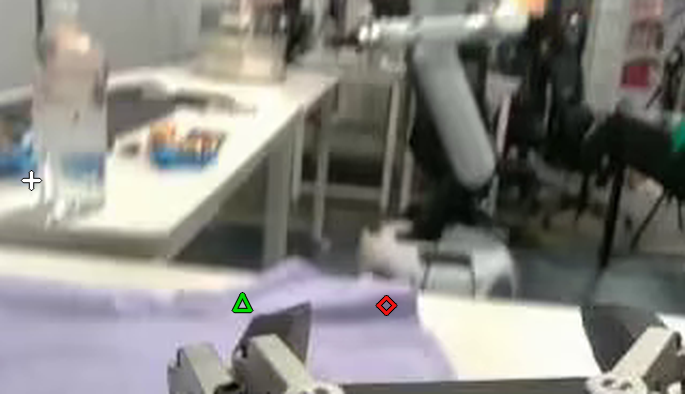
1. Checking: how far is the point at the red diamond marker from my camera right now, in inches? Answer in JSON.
{"result_in": 22.8}
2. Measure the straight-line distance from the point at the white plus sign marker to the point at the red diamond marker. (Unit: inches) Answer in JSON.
{"result_in": 17.7}
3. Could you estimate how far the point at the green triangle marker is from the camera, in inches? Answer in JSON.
{"result_in": 22.6}
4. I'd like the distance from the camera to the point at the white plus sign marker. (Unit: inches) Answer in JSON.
{"result_in": 32.2}
